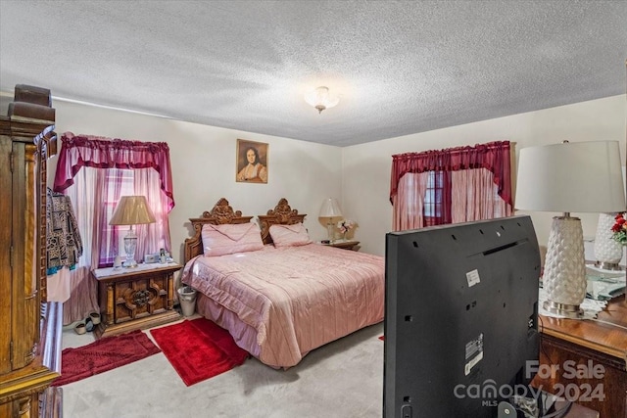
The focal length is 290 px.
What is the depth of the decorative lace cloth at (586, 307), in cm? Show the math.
Endpoints: (538, 293), (605, 307)
True span ≈ 33.2 cm
Span in the image = √((605 − 538)² + (307 − 293)²) = 68 px
Distance from the camera = focal length × true span ÷ span in the image = 290 × 33.2 ÷ 68 = 141.6 cm
